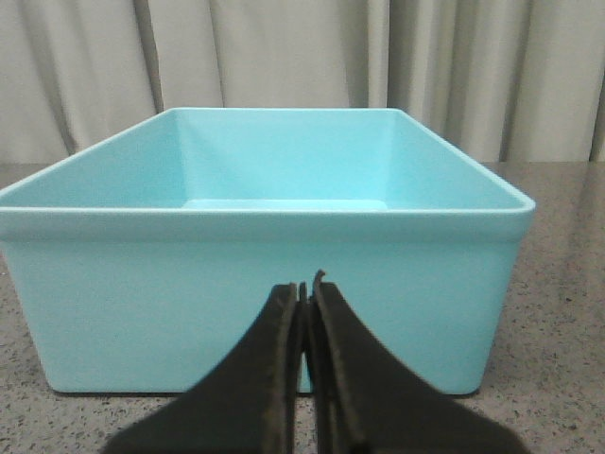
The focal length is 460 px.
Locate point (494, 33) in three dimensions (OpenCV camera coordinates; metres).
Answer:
(0.259, -0.233, 0.632)

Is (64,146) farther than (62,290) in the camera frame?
Yes

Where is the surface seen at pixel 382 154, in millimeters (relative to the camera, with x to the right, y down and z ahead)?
(83, -54, 485)

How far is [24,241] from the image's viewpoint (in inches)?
7.70

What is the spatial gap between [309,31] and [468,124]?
10.71 inches

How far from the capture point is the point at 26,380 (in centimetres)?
24.5

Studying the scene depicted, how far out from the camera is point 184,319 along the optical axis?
0.697 feet

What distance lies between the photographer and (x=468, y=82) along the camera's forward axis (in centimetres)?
67.6

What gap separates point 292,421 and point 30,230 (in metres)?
0.150

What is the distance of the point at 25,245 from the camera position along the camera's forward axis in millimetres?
197

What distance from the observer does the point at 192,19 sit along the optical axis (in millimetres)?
591

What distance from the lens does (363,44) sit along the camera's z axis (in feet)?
2.125

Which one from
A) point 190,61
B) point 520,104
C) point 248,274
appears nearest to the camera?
point 248,274

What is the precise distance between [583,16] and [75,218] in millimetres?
687

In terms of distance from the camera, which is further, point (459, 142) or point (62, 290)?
point (459, 142)

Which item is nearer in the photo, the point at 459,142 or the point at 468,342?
the point at 468,342

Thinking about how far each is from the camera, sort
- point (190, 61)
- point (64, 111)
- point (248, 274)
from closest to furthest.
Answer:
point (248, 274) → point (190, 61) → point (64, 111)

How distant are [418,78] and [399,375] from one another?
63.9cm

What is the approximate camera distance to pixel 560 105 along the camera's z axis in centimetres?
66.9

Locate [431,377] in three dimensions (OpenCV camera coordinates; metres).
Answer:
(0.062, 0.083, 0.225)

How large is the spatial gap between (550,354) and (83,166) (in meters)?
0.295

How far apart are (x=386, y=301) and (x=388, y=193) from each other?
0.279m

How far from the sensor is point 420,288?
0.669 ft
